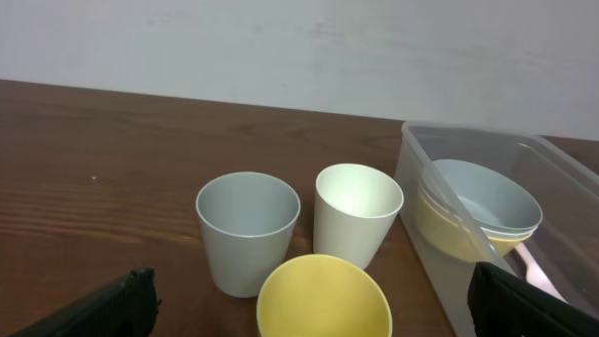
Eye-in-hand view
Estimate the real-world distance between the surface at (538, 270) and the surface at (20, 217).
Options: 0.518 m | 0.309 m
0.518 m
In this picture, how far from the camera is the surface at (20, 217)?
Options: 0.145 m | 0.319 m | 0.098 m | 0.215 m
0.319 m
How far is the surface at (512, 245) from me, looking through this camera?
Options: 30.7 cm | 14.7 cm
30.7 cm
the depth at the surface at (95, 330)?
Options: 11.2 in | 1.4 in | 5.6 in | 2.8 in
2.8 in
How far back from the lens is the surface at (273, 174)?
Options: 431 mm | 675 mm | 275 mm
431 mm
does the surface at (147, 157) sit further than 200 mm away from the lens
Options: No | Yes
Yes
